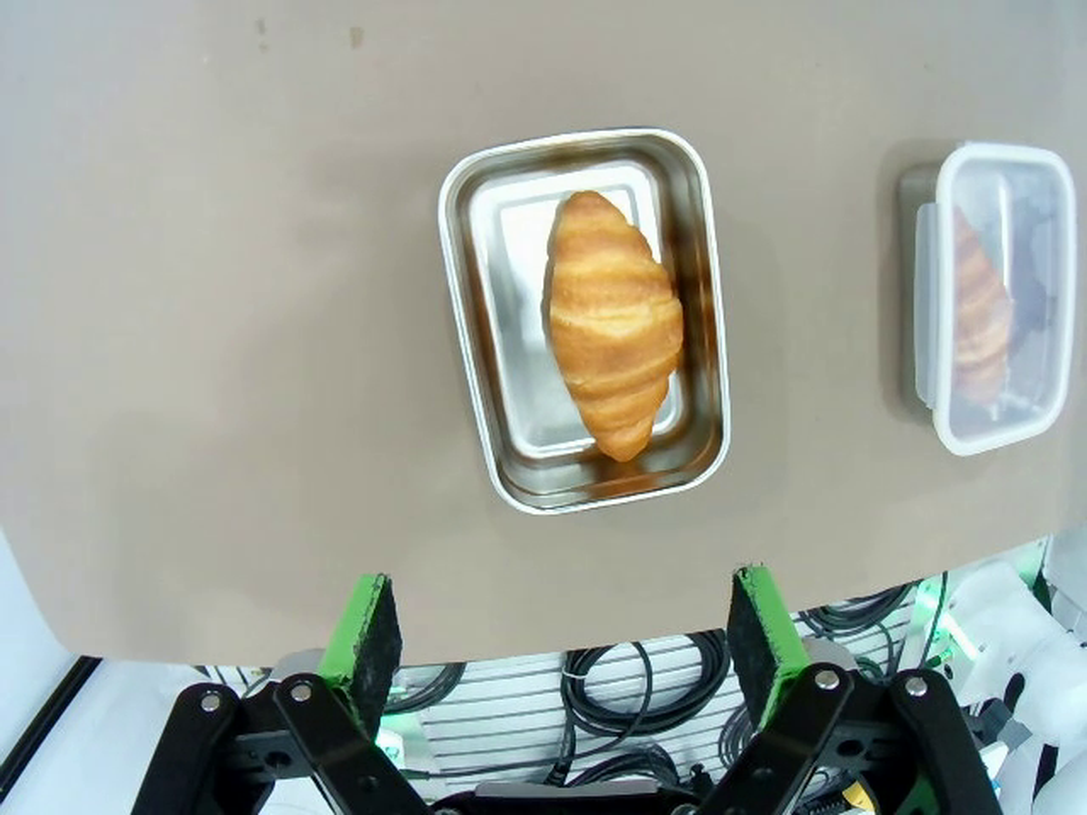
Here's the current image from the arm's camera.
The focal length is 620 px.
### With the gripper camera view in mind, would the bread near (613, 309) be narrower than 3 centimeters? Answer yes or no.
No

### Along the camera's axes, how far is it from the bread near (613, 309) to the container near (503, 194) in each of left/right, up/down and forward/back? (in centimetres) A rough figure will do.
Left 6 centimeters / up 7 centimeters / forward 2 centimeters

